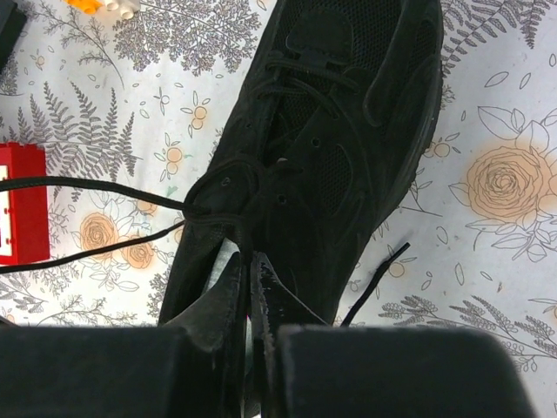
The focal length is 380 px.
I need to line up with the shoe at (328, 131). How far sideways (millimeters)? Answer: 34 right
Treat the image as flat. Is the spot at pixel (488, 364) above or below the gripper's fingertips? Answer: below
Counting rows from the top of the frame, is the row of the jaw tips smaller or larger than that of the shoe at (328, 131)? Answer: larger
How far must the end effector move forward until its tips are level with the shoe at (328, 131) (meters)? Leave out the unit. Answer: 0.051
